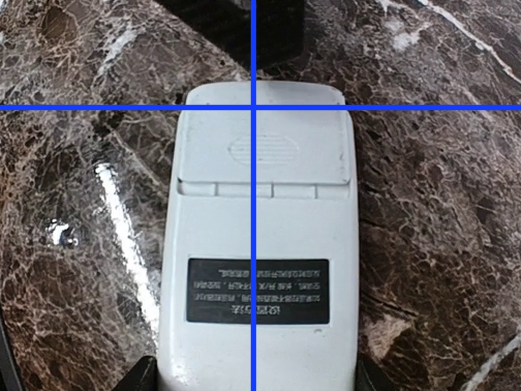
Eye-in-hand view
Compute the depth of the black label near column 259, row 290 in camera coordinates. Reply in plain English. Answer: 0.089 m from the camera.
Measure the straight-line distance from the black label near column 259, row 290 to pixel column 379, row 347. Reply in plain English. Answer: I'd say 0.045 m.
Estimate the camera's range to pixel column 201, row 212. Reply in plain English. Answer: About 0.095 m from the camera.
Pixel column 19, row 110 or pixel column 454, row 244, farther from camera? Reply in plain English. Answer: Pixel column 19, row 110, by depth.
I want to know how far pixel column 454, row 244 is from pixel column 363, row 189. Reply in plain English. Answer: ~0.037 m
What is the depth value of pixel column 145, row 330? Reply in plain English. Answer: Around 0.104 m.
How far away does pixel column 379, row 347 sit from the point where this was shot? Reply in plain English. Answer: Around 0.099 m.
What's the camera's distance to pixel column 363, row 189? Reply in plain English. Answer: Pixel column 363, row 189 sits about 0.115 m away.
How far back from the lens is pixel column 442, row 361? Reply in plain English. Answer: Somewhere near 0.096 m.
